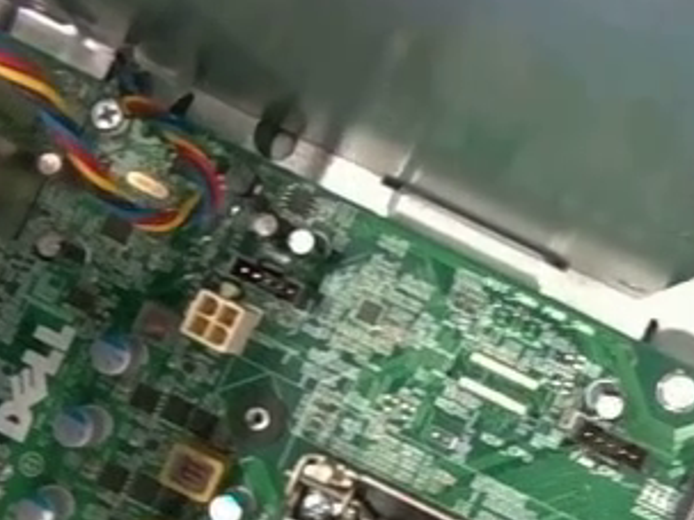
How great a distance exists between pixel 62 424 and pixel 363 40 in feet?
0.37

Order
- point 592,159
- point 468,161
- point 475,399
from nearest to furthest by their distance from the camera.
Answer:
point 592,159 → point 468,161 → point 475,399

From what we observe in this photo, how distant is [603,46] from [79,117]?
0.500 feet

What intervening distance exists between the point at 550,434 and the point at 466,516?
2.5 centimetres

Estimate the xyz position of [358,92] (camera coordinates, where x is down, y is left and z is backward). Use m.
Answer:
(-0.025, -0.002, -0.141)

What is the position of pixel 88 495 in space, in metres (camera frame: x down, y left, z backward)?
(0.051, 0.055, -0.197)

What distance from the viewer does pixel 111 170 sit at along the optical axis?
8.04 inches

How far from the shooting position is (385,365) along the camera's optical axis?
19.2cm

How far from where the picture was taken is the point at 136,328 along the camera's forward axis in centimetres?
19.5

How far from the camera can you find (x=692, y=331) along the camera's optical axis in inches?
7.57

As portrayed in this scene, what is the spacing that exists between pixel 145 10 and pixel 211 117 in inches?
2.03

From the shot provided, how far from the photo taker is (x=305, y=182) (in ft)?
0.66

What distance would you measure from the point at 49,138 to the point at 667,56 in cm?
16.5

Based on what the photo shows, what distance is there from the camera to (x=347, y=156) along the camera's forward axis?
20.2 centimetres

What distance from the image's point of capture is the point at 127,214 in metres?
0.20

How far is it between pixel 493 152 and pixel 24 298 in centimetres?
11.6

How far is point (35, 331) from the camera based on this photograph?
0.667ft

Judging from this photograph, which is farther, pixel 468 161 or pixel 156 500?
pixel 156 500

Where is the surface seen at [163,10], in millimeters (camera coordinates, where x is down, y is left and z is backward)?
(-39, 28, -155)

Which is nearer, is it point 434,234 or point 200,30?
point 200,30

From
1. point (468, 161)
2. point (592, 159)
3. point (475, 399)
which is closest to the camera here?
point (592, 159)

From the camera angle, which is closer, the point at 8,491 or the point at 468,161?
the point at 468,161

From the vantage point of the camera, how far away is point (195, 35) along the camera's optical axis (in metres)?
0.16
